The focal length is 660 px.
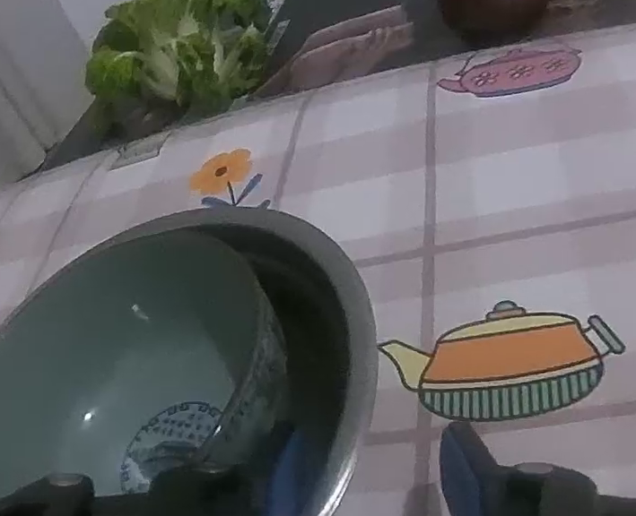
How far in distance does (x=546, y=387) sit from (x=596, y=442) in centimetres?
2.5

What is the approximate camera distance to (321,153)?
332 mm

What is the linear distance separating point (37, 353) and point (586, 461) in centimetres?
16.8

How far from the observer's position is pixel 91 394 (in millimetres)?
201

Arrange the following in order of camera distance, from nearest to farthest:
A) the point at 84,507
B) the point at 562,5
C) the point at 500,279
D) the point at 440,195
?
the point at 84,507 → the point at 500,279 → the point at 440,195 → the point at 562,5

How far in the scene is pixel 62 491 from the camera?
0.286 feet

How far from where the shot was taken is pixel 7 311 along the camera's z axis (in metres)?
0.346

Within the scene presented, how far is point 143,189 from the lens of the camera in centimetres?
37.5

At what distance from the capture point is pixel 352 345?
0.165 m

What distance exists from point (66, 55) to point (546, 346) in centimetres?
168.4

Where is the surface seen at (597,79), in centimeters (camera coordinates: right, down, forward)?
(13.3, -8.7, 29.5)

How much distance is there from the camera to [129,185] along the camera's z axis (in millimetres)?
386

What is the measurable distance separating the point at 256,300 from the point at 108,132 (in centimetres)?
45.0

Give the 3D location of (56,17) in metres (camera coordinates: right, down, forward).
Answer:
(-0.669, -0.610, 1.536)

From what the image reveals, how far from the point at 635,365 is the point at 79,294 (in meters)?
0.175

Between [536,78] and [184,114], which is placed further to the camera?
[184,114]

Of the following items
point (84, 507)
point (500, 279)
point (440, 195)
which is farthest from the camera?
point (440, 195)

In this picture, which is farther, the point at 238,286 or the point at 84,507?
the point at 238,286

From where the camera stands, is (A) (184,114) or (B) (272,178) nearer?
(B) (272,178)

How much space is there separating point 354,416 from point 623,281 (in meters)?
0.115

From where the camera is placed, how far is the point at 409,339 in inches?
9.06

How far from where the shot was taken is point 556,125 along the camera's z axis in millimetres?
282

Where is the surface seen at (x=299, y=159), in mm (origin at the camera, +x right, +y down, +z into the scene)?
(-10, -50, 335)
